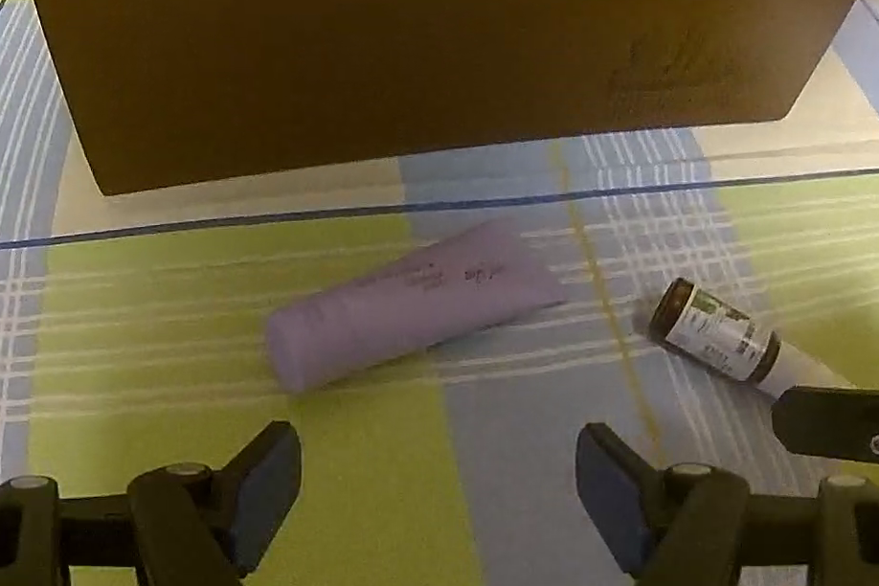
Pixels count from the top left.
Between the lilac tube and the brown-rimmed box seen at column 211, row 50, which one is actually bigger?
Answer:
the brown-rimmed box
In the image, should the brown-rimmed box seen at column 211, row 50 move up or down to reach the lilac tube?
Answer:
down
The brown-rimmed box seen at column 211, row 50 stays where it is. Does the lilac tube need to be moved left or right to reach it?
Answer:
left
